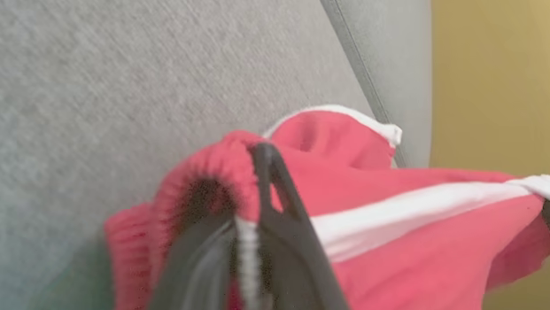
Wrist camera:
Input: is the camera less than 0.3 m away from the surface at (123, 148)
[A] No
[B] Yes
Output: [B]
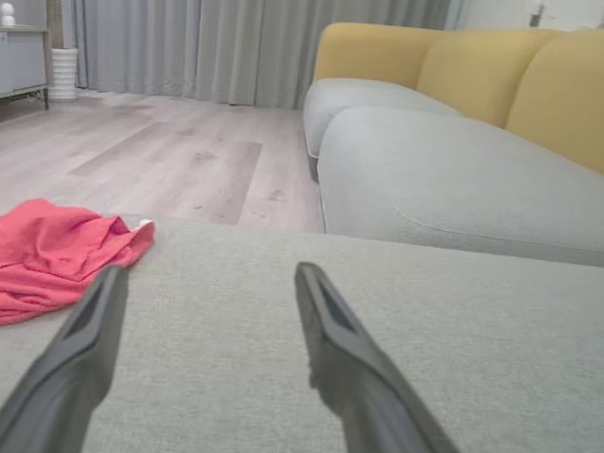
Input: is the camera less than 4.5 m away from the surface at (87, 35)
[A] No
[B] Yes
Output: [B]
